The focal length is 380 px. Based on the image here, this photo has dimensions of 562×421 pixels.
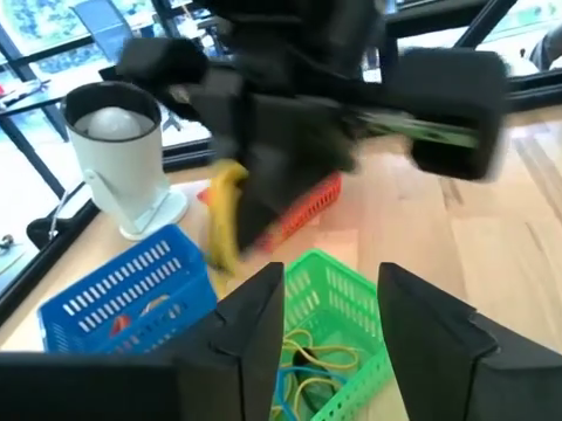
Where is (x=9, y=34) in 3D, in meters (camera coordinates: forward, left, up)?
(3.263, 2.282, 1.484)

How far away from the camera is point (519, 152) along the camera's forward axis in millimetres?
436

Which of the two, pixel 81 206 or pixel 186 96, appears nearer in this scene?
pixel 186 96

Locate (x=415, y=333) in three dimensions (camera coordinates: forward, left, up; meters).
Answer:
(0.078, -0.028, -0.026)

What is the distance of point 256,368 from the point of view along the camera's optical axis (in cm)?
6.8

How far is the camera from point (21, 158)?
3597 mm

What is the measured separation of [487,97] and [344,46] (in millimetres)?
61

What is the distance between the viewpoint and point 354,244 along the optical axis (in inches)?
15.57

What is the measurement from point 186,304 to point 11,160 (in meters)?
4.205

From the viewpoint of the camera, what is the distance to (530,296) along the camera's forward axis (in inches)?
11.36

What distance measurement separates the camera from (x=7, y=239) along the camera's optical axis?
100.88 inches

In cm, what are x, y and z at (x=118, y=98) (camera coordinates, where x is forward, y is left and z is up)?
(47.3, 19.9, 13.7)

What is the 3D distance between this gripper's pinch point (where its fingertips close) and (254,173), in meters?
0.068

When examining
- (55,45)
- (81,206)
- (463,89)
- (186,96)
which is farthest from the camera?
(55,45)

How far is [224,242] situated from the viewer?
0.511 feet

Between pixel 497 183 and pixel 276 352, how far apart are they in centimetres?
40.3

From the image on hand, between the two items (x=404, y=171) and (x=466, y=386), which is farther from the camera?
(x=404, y=171)

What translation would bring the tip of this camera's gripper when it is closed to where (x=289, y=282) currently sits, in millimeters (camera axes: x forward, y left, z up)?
(199, 7, -38)

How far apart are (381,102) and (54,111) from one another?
4067mm

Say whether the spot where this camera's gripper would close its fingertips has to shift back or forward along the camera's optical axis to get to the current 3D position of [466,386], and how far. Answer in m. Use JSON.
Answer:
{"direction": "back", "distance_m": 0.050}

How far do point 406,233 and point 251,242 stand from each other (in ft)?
0.875

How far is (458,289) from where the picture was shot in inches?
12.37

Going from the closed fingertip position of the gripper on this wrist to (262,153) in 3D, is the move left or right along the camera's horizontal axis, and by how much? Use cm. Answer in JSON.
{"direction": "left", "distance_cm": 2.2}

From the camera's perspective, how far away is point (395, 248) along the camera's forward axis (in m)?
0.373

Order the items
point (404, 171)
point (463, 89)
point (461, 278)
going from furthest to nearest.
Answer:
point (404, 171)
point (461, 278)
point (463, 89)

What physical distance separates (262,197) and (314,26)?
2.85 inches

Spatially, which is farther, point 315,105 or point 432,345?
point 315,105
